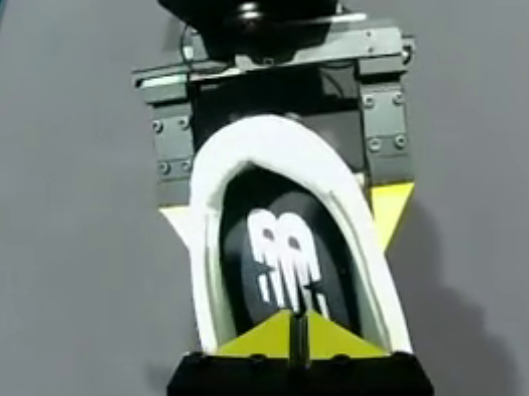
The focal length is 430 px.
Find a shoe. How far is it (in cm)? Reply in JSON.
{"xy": [282, 236], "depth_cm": 19.7}
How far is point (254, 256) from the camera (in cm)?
19.5
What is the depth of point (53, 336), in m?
0.225
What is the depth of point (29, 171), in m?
0.254
